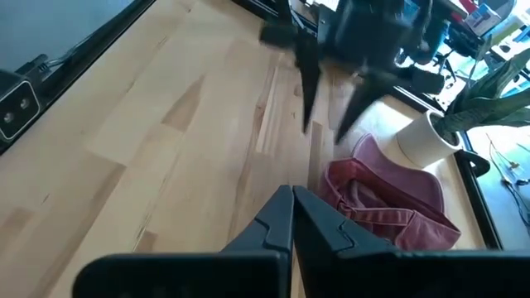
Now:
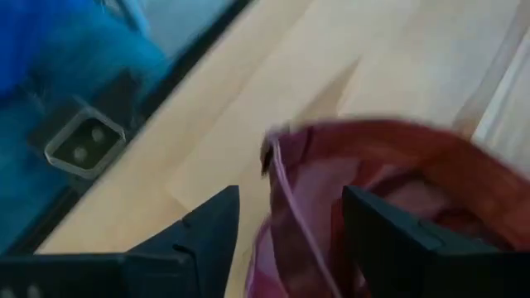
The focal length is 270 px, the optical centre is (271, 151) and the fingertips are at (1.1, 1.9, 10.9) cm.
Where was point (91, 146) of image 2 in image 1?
[18, 112]
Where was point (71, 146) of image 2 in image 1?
[7, 108]
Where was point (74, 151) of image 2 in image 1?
[6, 114]
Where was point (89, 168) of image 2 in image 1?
[10, 133]
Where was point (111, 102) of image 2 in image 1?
[35, 80]
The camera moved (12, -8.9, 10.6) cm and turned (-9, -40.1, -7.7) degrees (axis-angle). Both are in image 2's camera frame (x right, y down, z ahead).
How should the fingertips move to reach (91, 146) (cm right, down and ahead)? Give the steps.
Match in image 1: (18, 112)
Lens distortion: small
Without the rotation = (18, 112) rotated by (9, 40.1, 7.7) degrees = (261, 68)
Disparity in x = 261 − 91 = 170 px
Pixels from centre = 261 − 271 = -10 px
Depth = (focal length × move right − pixels from centre × move ahead) / disparity = (270 × 12 − (-10) × 10.6) / 170 = (3240 − (-106)) / 170 = 3346 / 170 = 19.7 cm
Right of the camera ≈ -13.3 cm
Down from the camera ≈ -0.4 cm
Offset = (right, down, depth) − fingertips = (-13.3, -0.4, 19.7) − (1.1, 1.9, 10.9) = (-14.4, -2.3, 8.8) cm
Would the fingertips close on that exact spot? no
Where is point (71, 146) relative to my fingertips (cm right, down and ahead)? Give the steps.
Match in image 1: (7, 108)
Lens distortion: small
Without the rotation = (7, 108) rotated by (9, 40.1, 7.7) degrees = (255, 65)
Disparity in x = 255 − 71 = 184 px
Pixels from centre = 255 − 271 = -16 px
Depth = (focal length × move right − pixels from centre × move ahead) / disparity = (270 × 12 − (-16) × 10.6) / 184 = (3240 − (-169.6)) / 184 = 3409.6 / 184 = 18.5 cm
Right of the camera ≈ -13.9 cm
Down from the camera ≈ -0.4 cm
Offset = (right, down, depth) − fingertips = (-13.9, -0.4, 18.5) − (1.1, 1.9, 10.9) = (-15.0, -2.3, 7.6) cm
Would the fingertips close on that exact spot? no
